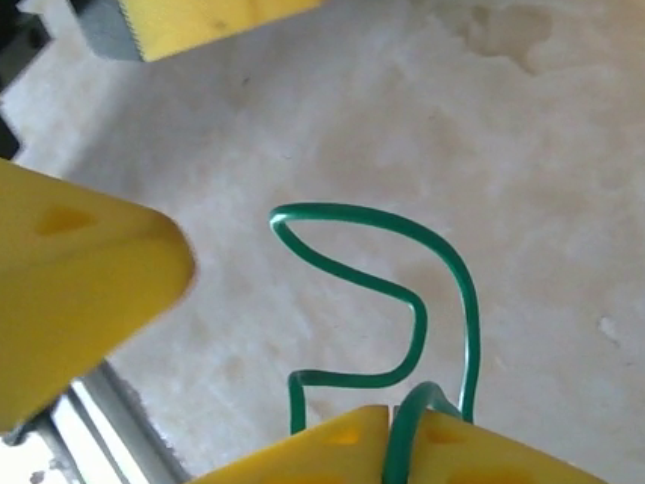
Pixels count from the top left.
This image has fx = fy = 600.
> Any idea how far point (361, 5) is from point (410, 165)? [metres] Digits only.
0.091
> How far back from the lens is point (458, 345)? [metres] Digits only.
0.246
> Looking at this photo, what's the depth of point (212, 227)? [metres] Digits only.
0.345
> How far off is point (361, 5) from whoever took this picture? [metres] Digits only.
0.295
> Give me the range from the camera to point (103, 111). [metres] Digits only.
0.426
